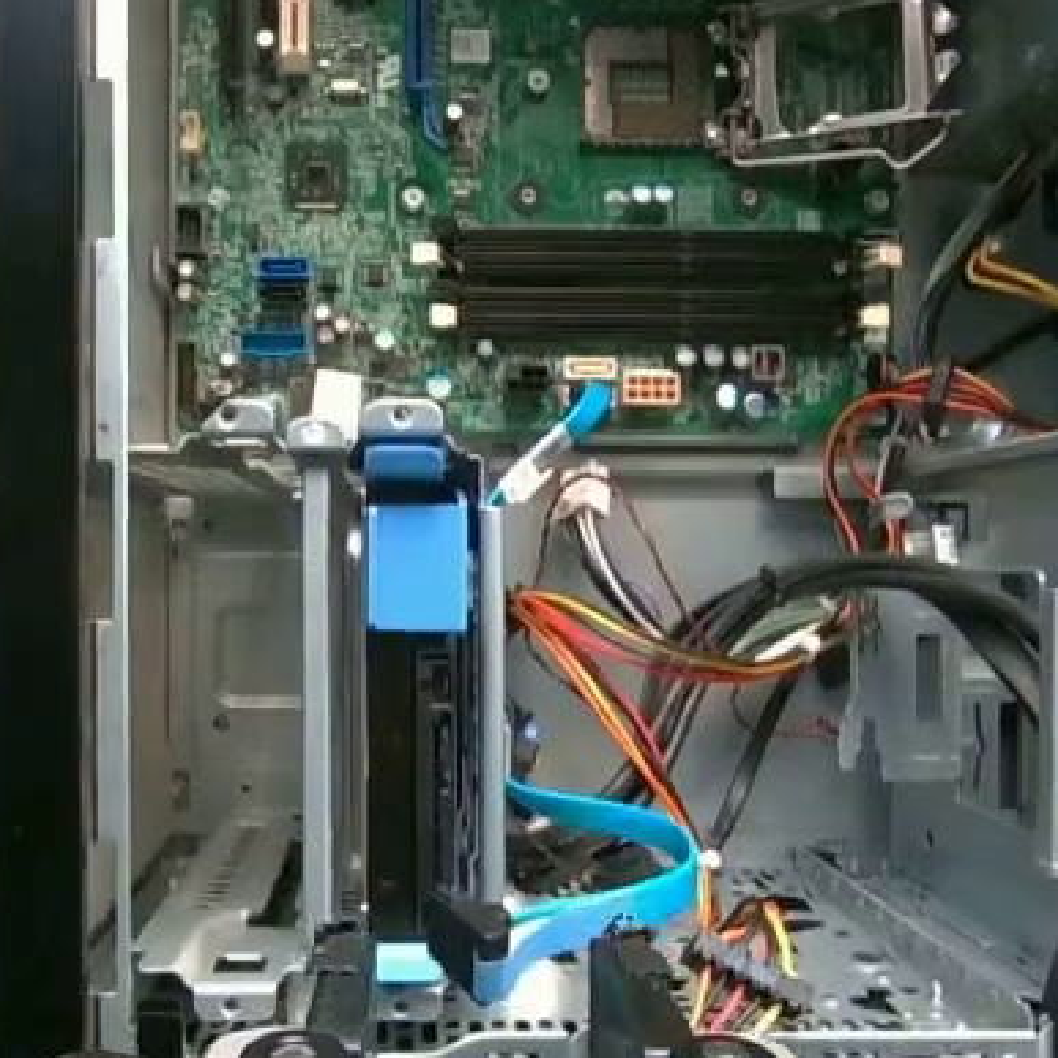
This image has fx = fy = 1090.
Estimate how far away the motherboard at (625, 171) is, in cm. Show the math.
True span ≈ 24.1 cm
Opposite edges: (179, 167), (893, 174)
Apparent span = sqrt((893 - 179)^2 + (174 - 167)^2) = 714 px
Distance = focal length * true span / apparent span = 1090 * 24.1 / 714 = 36.8 cm
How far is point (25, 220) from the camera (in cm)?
20.9
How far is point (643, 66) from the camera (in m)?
0.36
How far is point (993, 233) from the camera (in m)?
0.37
